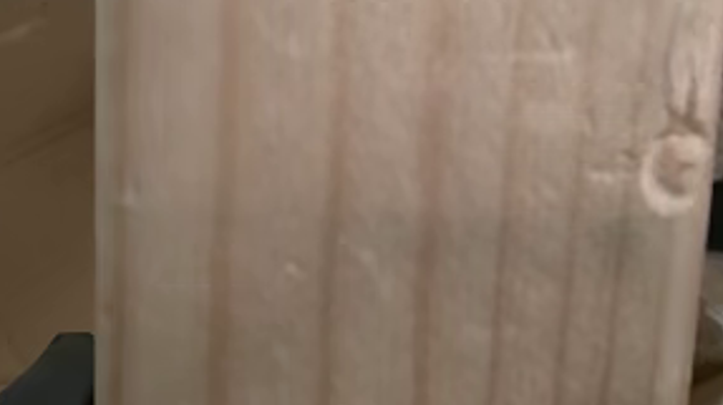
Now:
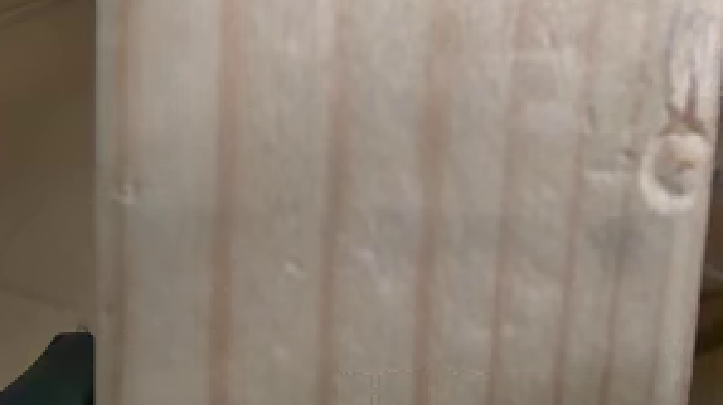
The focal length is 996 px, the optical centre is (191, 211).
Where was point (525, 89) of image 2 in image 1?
moved
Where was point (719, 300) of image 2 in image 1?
hidden
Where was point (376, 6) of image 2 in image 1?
moved
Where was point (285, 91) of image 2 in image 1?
moved
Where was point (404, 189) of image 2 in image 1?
moved
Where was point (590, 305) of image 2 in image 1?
moved
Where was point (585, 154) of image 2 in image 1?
moved
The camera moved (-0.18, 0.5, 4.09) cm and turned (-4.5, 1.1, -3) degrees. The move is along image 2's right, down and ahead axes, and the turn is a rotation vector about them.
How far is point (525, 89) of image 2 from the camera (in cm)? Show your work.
Match in image 1: it moved, so can't triangulate
Depth by eye ≈ 6.5 cm
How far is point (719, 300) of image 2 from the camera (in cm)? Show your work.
Match in image 1: hidden, so can't triangulate
Depth by eye ≈ 24.1 cm
